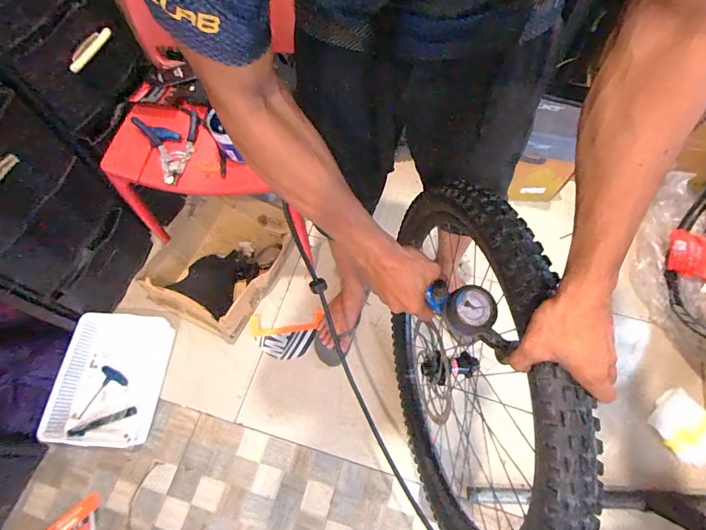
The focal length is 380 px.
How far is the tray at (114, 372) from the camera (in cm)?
102.9
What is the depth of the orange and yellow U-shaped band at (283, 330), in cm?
113.5
